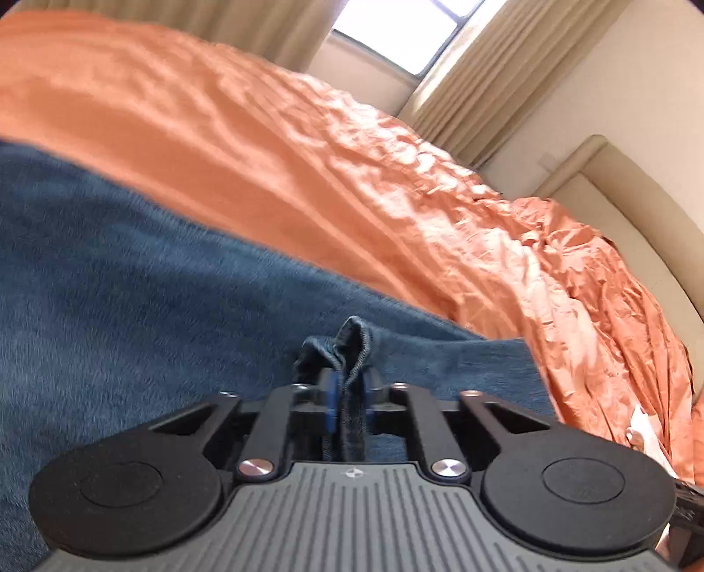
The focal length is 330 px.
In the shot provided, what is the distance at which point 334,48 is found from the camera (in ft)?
3.774

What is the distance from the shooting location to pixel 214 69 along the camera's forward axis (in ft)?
1.217

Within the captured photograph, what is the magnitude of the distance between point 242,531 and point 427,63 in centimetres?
185.4

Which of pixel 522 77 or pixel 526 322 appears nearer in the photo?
pixel 526 322

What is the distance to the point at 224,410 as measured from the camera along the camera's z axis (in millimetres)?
82

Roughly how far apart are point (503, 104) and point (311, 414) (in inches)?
73.58

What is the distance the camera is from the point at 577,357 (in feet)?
1.404

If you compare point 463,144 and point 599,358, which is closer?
point 599,358

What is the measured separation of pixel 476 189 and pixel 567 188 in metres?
0.845

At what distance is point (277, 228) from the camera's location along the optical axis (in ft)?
0.750

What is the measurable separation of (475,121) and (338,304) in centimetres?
169.1

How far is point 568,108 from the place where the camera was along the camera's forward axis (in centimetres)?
132.4

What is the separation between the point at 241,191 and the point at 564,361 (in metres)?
0.447

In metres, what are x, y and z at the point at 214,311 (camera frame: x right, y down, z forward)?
(-0.066, 0.008, 0.146)

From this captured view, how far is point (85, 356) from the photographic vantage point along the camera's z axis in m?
0.100

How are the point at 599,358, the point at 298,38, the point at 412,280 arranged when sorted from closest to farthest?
the point at 412,280
the point at 599,358
the point at 298,38

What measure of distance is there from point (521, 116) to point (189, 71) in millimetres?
1841

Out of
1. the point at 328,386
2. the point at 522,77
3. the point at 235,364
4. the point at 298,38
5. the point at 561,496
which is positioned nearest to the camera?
the point at 561,496

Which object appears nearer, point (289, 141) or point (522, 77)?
point (289, 141)

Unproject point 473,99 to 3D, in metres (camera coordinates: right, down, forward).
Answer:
(0.593, -0.964, 1.340)

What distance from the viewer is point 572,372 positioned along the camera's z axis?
39.1 cm

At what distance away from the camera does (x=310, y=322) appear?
0.176m

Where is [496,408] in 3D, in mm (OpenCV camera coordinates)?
(41, 33, 85)
